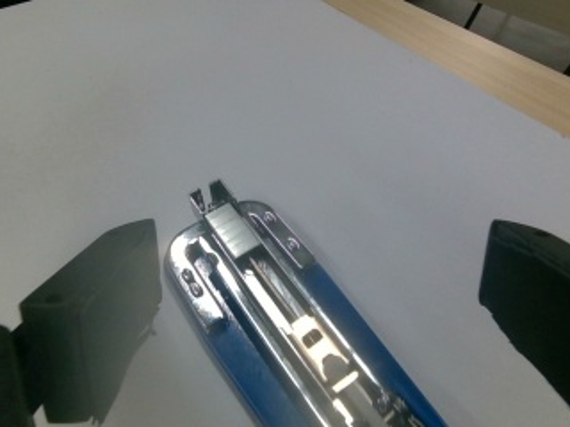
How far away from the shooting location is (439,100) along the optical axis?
9.86 inches

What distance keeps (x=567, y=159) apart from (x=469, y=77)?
4.56 inches

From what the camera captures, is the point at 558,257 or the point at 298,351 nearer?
the point at 558,257

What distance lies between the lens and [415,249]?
18.2cm

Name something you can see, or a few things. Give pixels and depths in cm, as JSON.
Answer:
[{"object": "stapler", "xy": [264, 285], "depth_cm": 13.8}]

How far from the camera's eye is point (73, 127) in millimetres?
240

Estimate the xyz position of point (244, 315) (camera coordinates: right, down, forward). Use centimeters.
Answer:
(-1.5, 3.8, 14.2)

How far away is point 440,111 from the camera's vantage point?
0.244 meters

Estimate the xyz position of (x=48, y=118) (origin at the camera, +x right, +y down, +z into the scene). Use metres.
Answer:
(-0.151, -0.061, 0.246)

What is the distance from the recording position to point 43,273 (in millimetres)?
177

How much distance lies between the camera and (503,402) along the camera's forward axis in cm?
14.1

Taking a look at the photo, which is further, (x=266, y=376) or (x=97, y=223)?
(x=97, y=223)

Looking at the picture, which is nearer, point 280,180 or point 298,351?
point 298,351

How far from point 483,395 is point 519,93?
9.41 inches

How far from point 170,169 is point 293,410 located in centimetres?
14.1

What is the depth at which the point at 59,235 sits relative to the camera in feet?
0.621

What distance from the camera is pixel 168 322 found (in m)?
0.161

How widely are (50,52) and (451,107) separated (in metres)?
0.296
